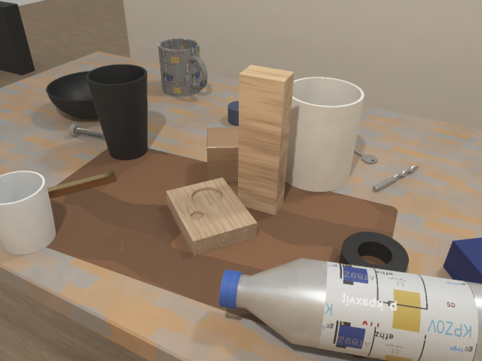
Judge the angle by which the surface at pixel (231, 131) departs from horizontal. About 0 deg
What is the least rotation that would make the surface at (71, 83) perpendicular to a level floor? About 19 deg
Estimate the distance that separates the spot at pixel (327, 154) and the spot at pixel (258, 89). About 5.1 inches
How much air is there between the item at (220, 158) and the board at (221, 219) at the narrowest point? About 0.6 inches
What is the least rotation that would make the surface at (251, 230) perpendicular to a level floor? About 0 deg
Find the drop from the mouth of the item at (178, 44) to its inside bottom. About 3.0 inches
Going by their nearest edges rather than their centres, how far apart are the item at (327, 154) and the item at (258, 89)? About 1.4 inches
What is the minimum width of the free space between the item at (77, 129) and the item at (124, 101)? About 0.7 inches
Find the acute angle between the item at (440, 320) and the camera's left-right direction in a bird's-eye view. About 11 deg
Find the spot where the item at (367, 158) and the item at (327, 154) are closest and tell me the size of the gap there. About 1.2 inches
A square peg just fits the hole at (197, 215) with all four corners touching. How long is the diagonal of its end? About 0.6 inches
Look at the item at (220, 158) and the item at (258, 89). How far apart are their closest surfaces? About 0.9 inches
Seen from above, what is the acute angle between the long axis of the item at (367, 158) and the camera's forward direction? About 30 deg
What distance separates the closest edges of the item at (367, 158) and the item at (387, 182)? About 1.5 inches
